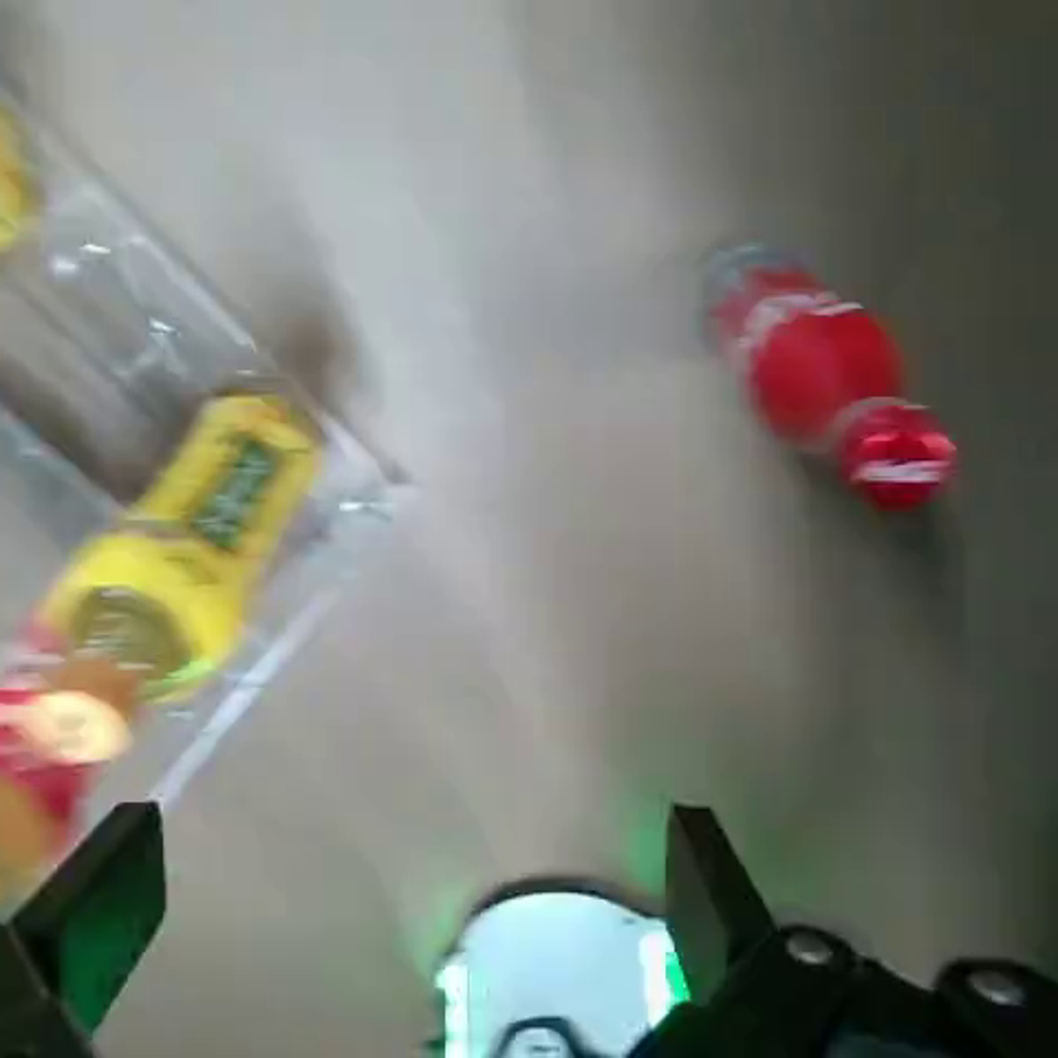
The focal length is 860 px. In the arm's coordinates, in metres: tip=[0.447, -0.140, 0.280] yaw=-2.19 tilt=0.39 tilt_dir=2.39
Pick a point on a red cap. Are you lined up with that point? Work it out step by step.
Red cap: at (895, 452)
Where the gripper would land: (492, 346)
Offset right in the image ≈ 0.117 m
Offset up in the image ≈ 0.028 m, ignoring height (the point only appears below the landing spot because of the viewpoint)
Image right, in the arm's axes = (cos(yaw), sin(yaw)) = (cos(-2.19), sin(-2.19)) = (-0.580, -0.814)
Image up, in the arm's axes = (-sin(yaw), cos(yaw)) = (0.814, -0.580)
Move = offset right × image right + offset up × image up = 0.117 × (-0.580, -0.814) + 0.028 × (0.814, -0.580) = (-0.045, -0.111) m
Target = tip + move = (0.447, -0.140) + (-0.045, -0.111) = (0.402, -0.251) m
Distance to move = √((-0.045)² + (-0.111)²) = 0.120 m
Lined up (within 0.02 m)? 0.120 ≥ 0.02, so no
